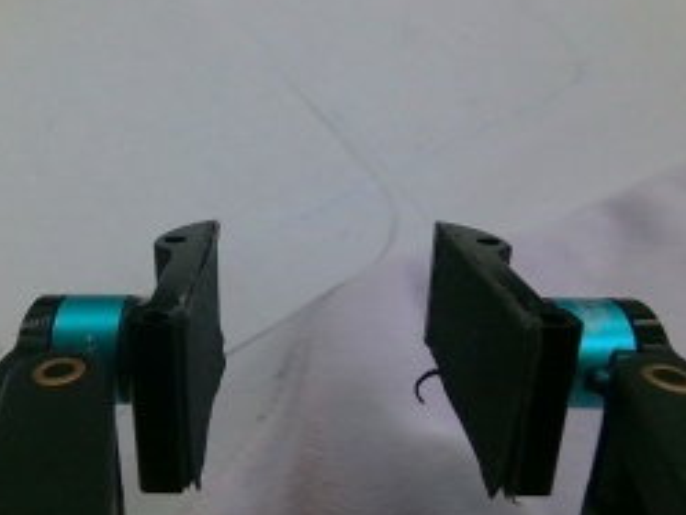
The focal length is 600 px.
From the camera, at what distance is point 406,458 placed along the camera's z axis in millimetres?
148

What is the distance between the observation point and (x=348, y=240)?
0.181m

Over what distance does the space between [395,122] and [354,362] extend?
0.318ft

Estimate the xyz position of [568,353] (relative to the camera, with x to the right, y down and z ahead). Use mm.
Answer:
(27, 12, 77)

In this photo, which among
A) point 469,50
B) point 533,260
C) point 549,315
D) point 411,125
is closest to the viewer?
point 549,315

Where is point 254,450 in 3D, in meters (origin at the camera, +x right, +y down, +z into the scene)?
(-0.021, 0.045, 0.139)

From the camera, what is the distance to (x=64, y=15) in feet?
0.682

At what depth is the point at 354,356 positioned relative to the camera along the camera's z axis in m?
0.160

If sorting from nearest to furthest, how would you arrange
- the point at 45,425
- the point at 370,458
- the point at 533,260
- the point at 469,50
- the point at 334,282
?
the point at 45,425 < the point at 370,458 < the point at 334,282 < the point at 533,260 < the point at 469,50

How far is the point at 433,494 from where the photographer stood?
14.5cm

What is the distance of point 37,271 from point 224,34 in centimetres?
12.1

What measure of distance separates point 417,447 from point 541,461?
0.073 meters

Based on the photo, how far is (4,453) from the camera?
0.174 feet

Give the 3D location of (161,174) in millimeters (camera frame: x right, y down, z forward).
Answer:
(-56, -25, 178)

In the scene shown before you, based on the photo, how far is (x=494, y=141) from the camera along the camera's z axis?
224 millimetres

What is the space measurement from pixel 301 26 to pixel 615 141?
130 millimetres

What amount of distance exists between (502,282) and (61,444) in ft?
0.199

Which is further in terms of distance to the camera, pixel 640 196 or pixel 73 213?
pixel 640 196

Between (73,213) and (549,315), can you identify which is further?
(73,213)

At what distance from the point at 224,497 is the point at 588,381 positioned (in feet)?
0.280

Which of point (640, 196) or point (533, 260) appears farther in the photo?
point (640, 196)

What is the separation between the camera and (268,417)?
145 mm

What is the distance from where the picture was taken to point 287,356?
155 mm
